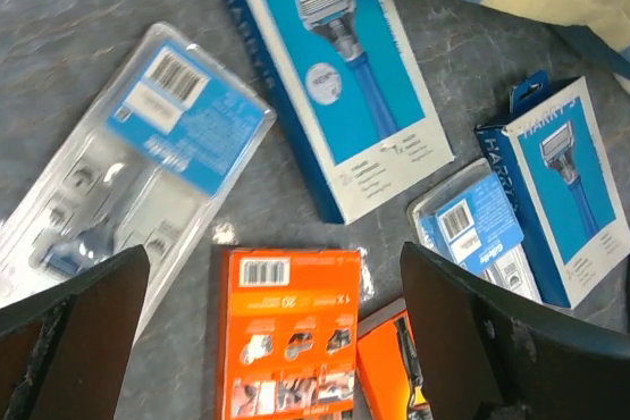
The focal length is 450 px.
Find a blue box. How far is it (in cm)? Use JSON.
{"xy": [545, 152], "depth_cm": 39.7}
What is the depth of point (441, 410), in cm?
11.4
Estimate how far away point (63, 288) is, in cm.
10.4
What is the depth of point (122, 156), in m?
0.282
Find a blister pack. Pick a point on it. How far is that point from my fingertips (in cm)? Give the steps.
Where the fingertips would meet: pixel (272, 256), depth ≈ 14.9 cm
Blister pack: pixel (143, 173), depth ≈ 28.8 cm
Forward = object depth - fingertip depth = 28.8 - 14.9 = 13.9 cm
Right of the fingertips ≈ -8.5 cm
Down from the fingertips ≈ -3.6 cm
Distance = √(forward² + right² + down²) = √(13.9² + (-8.5)² + (-3.6)²) = 16.7 cm
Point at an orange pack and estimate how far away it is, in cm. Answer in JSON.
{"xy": [287, 322], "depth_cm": 30.3}
